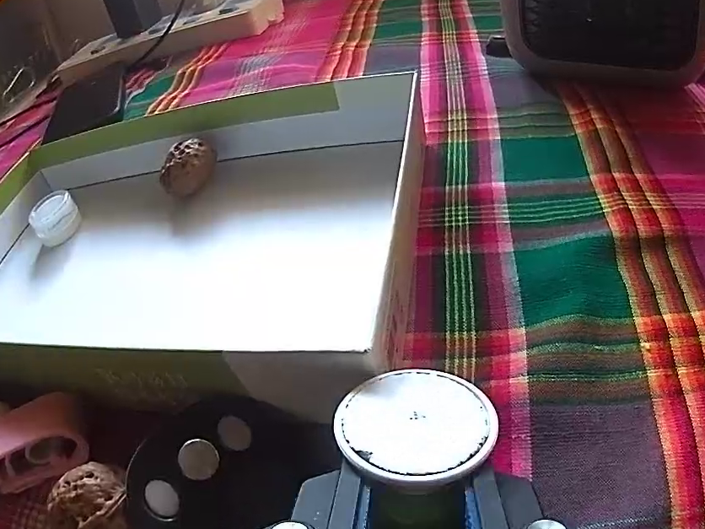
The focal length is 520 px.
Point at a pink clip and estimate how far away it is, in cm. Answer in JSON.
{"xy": [26, 447], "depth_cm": 12.6}
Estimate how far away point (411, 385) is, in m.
0.114
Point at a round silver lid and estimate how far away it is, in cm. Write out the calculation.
Position in the image: (411, 429)
Edges: (334, 431), (497, 431)
Apparent span = 497 - 334 = 163 px
True span: about 3.4 cm
Distance from the camera = focal length * true span / apparent span = 520 * 3.4 / 163 = 10.8 cm
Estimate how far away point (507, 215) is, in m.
0.193
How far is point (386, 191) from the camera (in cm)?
20.9
